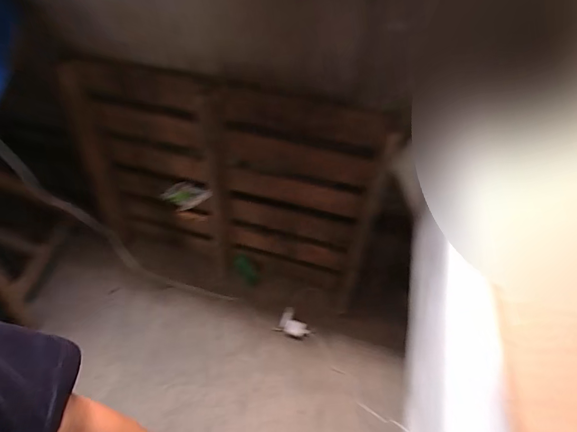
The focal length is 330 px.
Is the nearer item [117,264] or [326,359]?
[326,359]

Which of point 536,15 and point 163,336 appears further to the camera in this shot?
point 163,336

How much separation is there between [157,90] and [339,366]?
104.4 centimetres

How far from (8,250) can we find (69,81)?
0.612 meters

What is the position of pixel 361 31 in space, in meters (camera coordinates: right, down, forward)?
(0.168, -0.426, 0.756)

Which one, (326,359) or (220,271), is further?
(220,271)

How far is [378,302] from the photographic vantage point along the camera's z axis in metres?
1.141

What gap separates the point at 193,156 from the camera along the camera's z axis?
1.064m

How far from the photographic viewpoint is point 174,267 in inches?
53.95

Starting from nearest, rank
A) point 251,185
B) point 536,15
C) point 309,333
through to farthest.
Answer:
point 536,15 < point 251,185 < point 309,333

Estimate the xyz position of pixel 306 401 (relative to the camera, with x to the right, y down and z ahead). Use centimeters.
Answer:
(5.7, 59.5, 104.6)

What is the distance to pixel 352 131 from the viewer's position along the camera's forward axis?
0.864m

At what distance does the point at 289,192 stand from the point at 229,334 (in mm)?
599

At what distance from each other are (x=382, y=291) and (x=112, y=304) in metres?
1.002

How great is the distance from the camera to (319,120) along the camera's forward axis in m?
0.878

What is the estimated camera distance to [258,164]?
1.030 metres

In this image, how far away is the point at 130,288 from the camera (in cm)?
126.0

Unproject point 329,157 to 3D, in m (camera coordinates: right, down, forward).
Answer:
(0.117, -0.168, 0.933)

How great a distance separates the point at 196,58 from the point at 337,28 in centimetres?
47.9

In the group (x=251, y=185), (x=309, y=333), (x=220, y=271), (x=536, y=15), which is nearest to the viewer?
(x=536, y=15)

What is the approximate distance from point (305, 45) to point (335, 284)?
77.6 cm

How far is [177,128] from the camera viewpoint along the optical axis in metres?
1.010

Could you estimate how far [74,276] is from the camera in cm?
120.3
